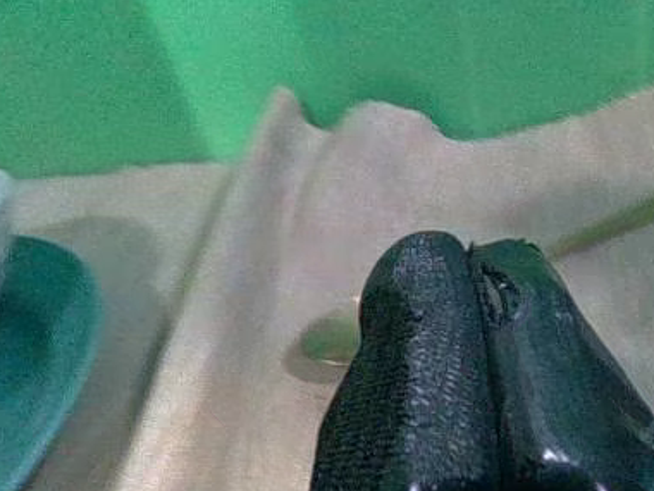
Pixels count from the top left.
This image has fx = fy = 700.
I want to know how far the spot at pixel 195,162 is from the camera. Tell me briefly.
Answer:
Maybe 424 mm.
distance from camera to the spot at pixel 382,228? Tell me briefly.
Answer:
It's about 315 mm away.
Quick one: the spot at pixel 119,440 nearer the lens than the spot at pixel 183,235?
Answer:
Yes
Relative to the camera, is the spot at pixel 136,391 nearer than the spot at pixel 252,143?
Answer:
Yes
